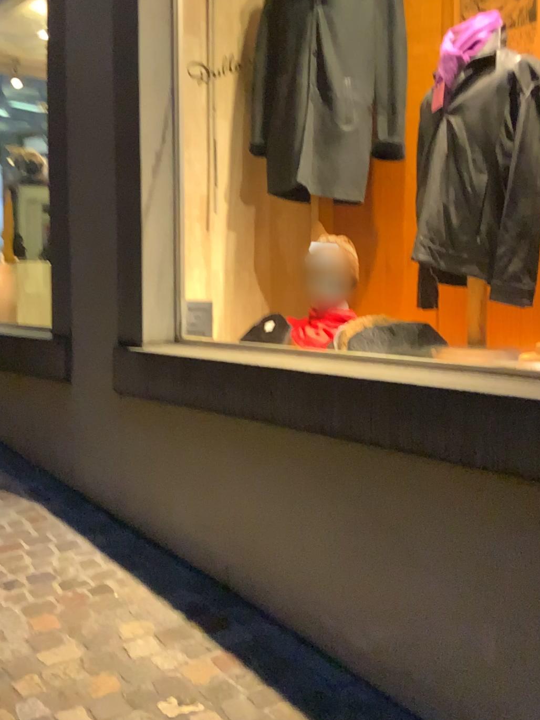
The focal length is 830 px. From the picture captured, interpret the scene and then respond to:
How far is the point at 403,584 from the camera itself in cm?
218

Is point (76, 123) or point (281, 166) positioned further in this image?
point (76, 123)

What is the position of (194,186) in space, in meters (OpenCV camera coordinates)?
(-0.29, -0.67, 3.20)

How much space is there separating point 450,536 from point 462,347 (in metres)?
0.96

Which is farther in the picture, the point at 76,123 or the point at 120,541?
the point at 76,123

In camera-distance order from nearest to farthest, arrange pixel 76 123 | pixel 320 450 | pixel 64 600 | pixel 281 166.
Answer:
pixel 320 450, pixel 64 600, pixel 281 166, pixel 76 123

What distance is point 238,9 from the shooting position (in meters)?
3.36

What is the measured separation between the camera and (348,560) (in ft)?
7.69

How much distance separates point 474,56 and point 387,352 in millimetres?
961

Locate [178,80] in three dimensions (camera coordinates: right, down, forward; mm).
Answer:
(-342, -1051, 3084)

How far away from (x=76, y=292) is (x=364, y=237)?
1200 mm

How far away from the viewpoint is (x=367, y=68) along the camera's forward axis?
3.06m

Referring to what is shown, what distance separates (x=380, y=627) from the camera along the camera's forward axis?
2.23m

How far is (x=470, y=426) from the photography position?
1.92 metres

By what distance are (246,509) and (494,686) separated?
0.97 meters

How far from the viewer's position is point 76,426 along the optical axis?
355cm

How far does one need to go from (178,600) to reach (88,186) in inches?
64.5

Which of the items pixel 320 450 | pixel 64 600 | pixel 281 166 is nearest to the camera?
pixel 320 450

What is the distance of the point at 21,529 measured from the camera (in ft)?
10.5

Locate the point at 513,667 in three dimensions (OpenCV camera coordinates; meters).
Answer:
(0.55, 0.69, 1.90)

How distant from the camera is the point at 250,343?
2.85 m

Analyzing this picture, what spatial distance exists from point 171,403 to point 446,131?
4.21ft
